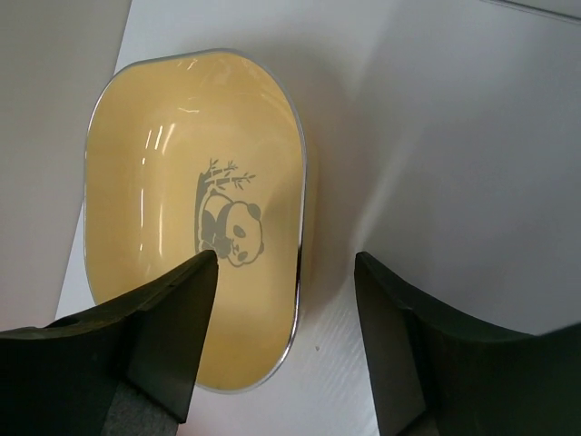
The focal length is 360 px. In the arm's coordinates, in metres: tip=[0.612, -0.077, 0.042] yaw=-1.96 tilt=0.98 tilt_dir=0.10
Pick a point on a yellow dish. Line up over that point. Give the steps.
Yellow dish: at (196, 152)
Going straight down, the gripper lands at: (297, 258)
Gap right in the picture ≈ -0.069 m
Gap up in the picture ≈ 0.052 m
Picture right, in the arm's axes = (cos(yaw), sin(yaw)) = (cos(-1.96), sin(-1.96)) = (-0.379, -0.925)
Picture up, in the arm's axes = (-sin(yaw), cos(yaw)) = (0.925, -0.379)
Move = gap right * picture right + gap up * picture up = -0.069 * (-0.379, -0.925) + 0.052 * (0.925, -0.379) = (0.074, 0.044) m
New position = tip + move = (0.612, -0.077) + (0.074, 0.044) = (0.686, -0.033) m
Distance to move = sqrt(0.074^2 + 0.044^2) = 0.086 m
Lined up already (within 0.02 m)? 0.086 >= 0.02, so no
